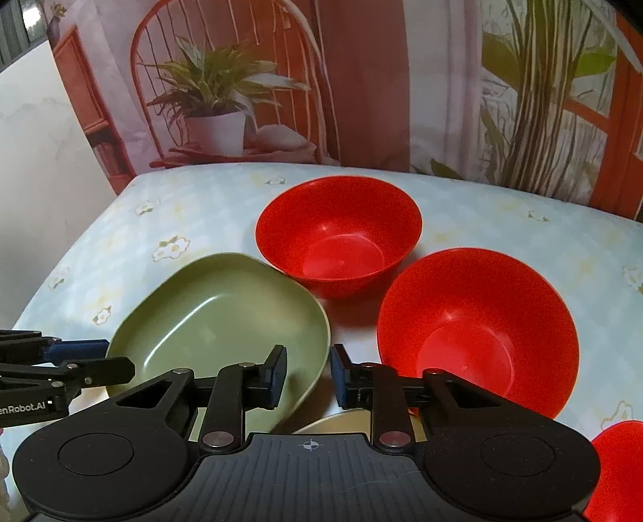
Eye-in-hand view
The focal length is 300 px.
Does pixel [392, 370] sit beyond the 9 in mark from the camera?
No.
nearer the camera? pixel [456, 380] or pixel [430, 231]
Pixel [456, 380].
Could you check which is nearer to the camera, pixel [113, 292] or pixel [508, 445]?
Pixel [508, 445].
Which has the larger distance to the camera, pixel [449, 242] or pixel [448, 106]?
Pixel [448, 106].
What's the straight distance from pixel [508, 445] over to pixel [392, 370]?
1.9 in.
